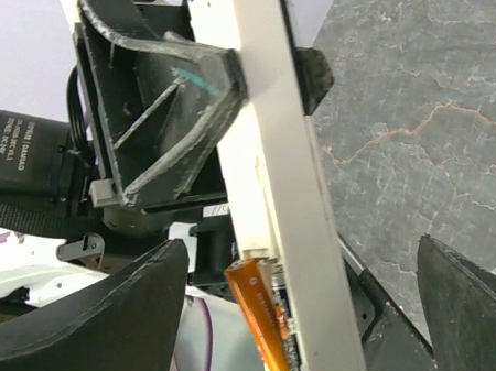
can u tell if the small orange cylindrical battery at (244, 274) is left or right of gripper
left
